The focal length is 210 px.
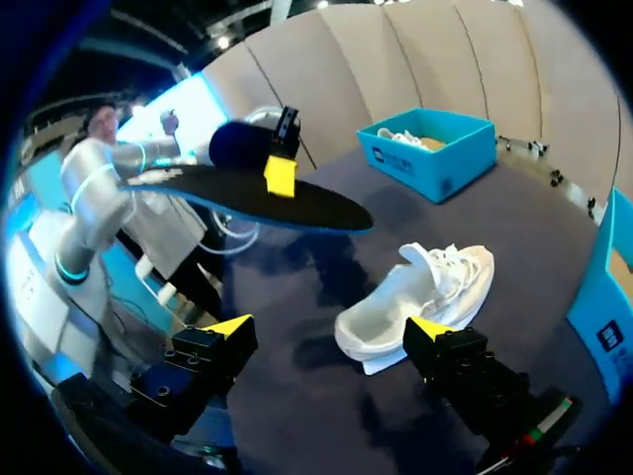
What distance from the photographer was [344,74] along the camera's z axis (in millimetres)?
1330

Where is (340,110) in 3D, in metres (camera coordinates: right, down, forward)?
(0.091, -1.171, 1.564)

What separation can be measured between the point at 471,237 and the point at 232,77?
2.043 metres

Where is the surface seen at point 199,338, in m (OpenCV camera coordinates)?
(-0.054, 0.039, 0.067)

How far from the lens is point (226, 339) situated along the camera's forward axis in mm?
71

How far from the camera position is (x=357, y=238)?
50.3 centimetres

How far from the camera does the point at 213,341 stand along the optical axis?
2.65 inches

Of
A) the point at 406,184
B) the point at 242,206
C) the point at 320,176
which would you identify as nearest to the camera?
the point at 242,206

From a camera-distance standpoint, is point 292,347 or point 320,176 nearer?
point 292,347

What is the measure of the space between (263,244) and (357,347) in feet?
1.664

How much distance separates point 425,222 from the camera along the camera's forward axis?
449 millimetres

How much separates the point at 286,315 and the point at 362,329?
0.660 ft

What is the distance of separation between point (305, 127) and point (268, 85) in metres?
0.530

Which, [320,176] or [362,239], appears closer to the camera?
[362,239]

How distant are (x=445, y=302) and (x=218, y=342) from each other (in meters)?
0.246

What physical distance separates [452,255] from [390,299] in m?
0.114

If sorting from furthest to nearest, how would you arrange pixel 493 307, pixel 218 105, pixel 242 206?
pixel 218 105
pixel 493 307
pixel 242 206

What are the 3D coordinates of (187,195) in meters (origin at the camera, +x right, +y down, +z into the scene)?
(-0.100, -0.034, 0.119)

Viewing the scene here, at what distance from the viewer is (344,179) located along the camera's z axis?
2.417ft

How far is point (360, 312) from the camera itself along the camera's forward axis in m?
0.279

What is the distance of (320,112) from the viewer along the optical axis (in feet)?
5.146

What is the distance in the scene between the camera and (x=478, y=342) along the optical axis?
6.5 centimetres

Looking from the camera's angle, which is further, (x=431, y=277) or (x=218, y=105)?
(x=218, y=105)
